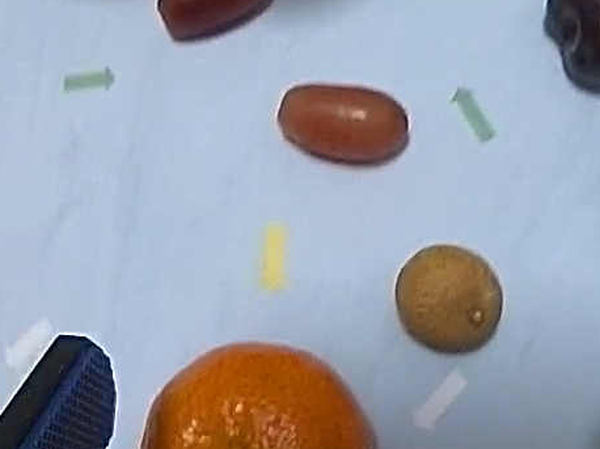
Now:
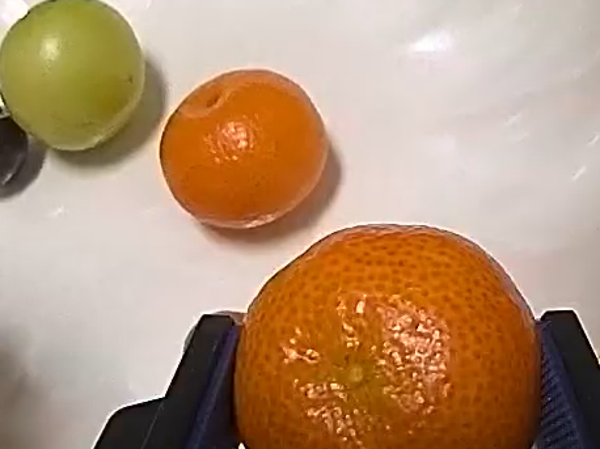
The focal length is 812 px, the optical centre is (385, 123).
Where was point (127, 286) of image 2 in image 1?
out of view
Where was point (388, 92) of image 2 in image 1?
out of view
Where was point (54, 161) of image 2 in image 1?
out of view
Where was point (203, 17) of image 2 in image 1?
out of view
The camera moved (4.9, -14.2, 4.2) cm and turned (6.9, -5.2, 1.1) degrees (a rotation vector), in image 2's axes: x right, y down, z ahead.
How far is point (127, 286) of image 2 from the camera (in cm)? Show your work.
Same point in image 1: out of view, so can't triangulate
Depth by eye ≈ 23.4 cm
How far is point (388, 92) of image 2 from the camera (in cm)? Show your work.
Same point in image 1: out of view, so can't triangulate
Depth by eye ≈ 26.5 cm
